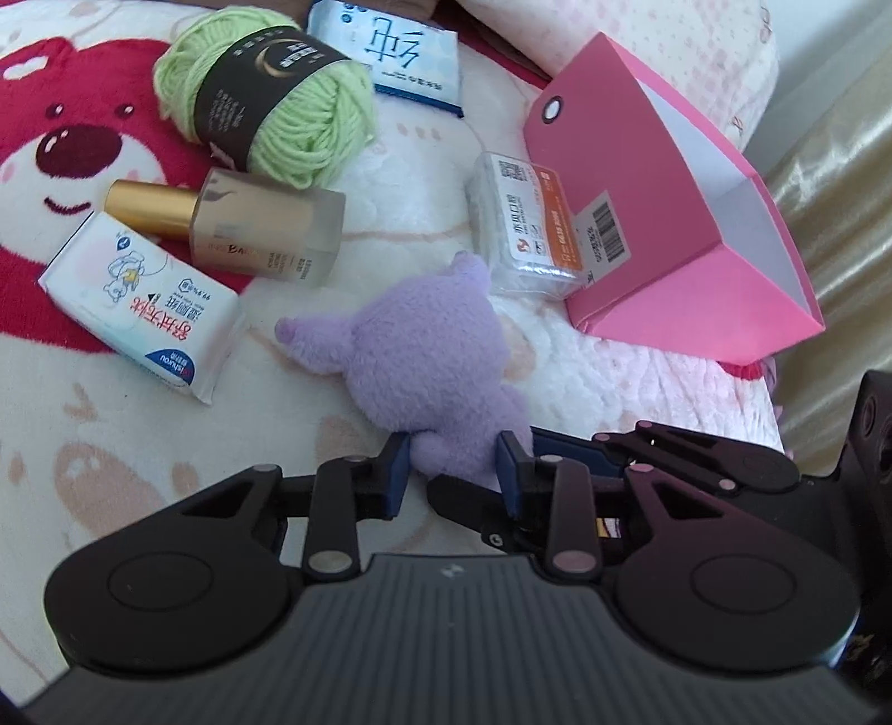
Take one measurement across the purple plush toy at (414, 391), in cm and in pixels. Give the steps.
Real size ≈ 7.1 cm
Endpoints: (379, 297), (445, 473)
Size in pixels = sqrt((445 - 379)^2 + (473 - 297)^2) = 188 px
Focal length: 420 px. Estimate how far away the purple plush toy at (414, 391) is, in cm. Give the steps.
Depth = focal length * real size / size in pixels = 420 * 7.1 / 188 = 15.9 cm
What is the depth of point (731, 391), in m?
0.34
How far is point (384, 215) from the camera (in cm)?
21.2
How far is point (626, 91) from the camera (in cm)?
20.9
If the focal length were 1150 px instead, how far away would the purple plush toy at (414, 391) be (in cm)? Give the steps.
Depth = focal length * real size / size in pixels = 1150 * 7.1 / 188 = 43.4 cm
